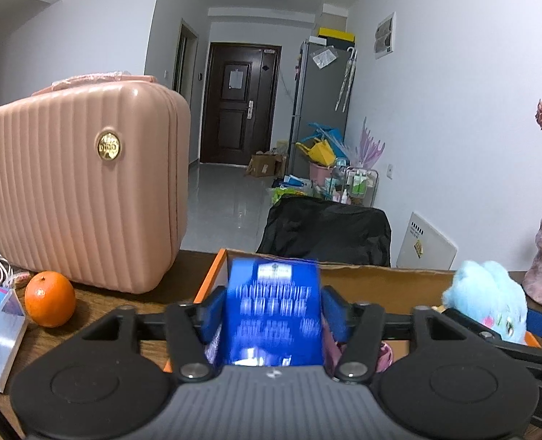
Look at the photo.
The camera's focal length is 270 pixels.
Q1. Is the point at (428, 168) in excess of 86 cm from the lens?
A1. yep

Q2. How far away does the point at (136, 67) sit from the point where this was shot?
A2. 195.0 cm

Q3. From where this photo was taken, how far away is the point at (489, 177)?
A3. 74.0 cm

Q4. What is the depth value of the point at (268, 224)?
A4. 103.1 cm

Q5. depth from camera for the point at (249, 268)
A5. 14.5 cm

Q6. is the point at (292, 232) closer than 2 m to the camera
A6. yep

